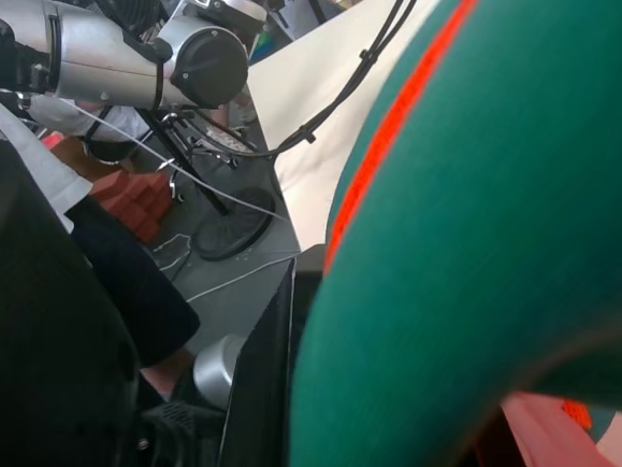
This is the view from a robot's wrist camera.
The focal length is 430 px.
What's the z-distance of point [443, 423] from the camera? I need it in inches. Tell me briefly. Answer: Point [443, 423] lies at roughly 2.1 in from the camera.
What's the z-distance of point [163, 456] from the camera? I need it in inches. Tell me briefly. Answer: Point [163, 456] lies at roughly 12.3 in from the camera.
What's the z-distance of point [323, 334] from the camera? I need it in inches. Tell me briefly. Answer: Point [323, 334] lies at roughly 2.4 in from the camera.
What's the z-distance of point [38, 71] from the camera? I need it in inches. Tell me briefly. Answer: Point [38, 71] lies at roughly 11.5 in from the camera.
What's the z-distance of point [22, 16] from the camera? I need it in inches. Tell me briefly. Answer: Point [22, 16] lies at roughly 11.0 in from the camera.
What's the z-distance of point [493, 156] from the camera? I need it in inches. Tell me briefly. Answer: Point [493, 156] lies at roughly 1.9 in from the camera.
